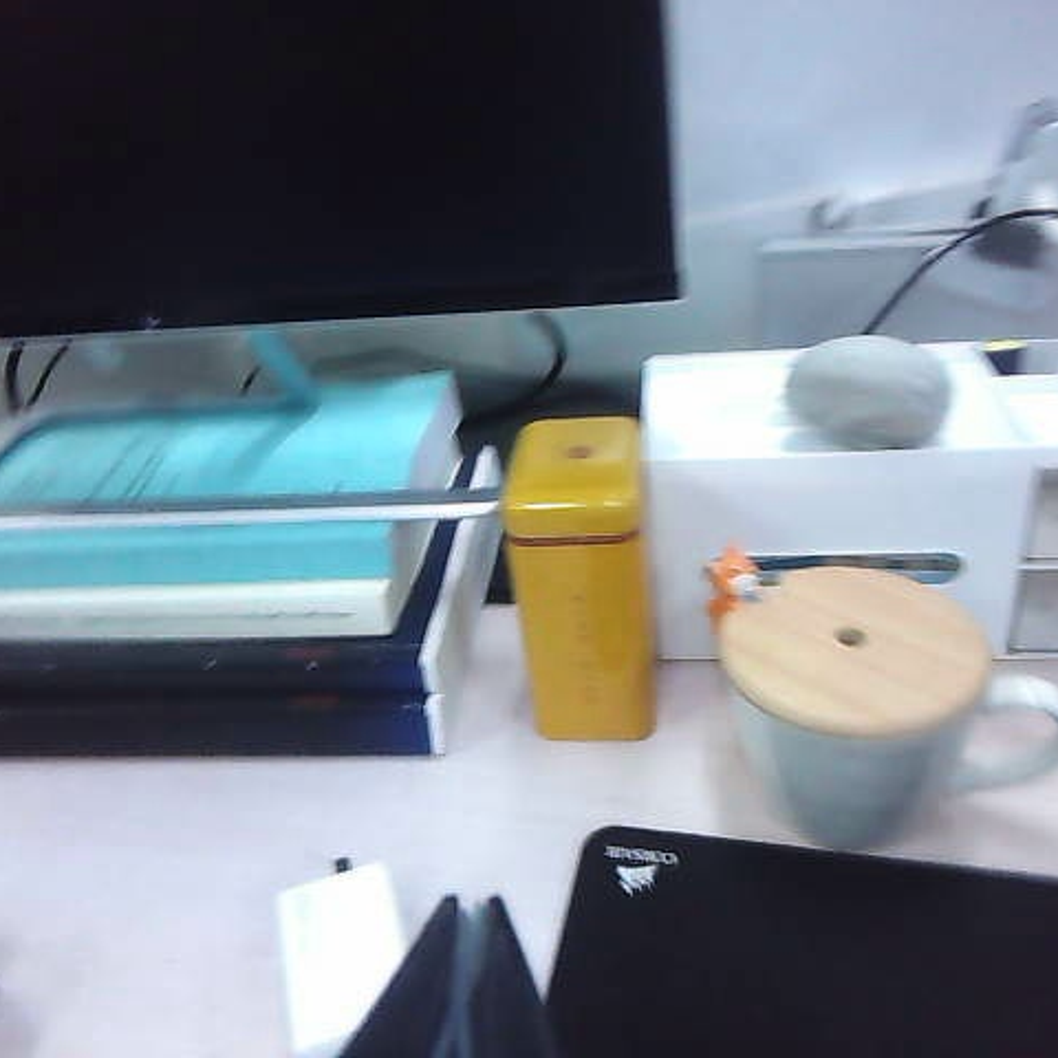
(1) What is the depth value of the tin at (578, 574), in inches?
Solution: 16.9 in
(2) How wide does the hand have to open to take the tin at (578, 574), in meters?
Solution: 0.060 m
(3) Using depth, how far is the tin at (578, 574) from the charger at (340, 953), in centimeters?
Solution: 17.4 cm
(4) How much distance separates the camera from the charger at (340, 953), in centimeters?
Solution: 37.6 cm
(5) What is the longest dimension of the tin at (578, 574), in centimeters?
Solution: 15.3 cm
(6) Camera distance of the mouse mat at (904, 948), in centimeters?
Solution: 37.7 cm
